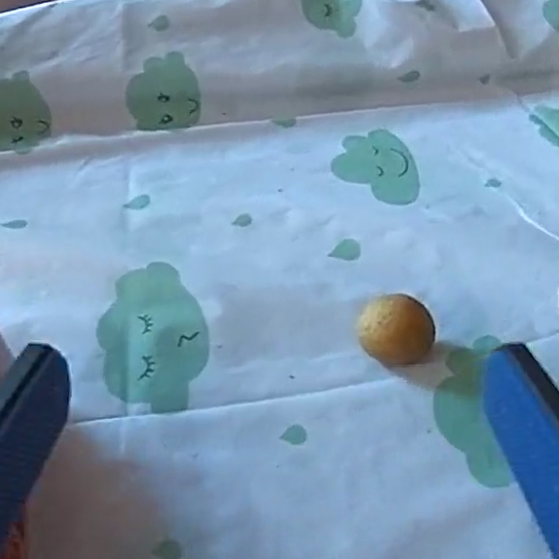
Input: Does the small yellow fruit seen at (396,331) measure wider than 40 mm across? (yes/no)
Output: No.
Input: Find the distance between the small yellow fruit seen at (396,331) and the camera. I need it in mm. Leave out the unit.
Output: 197
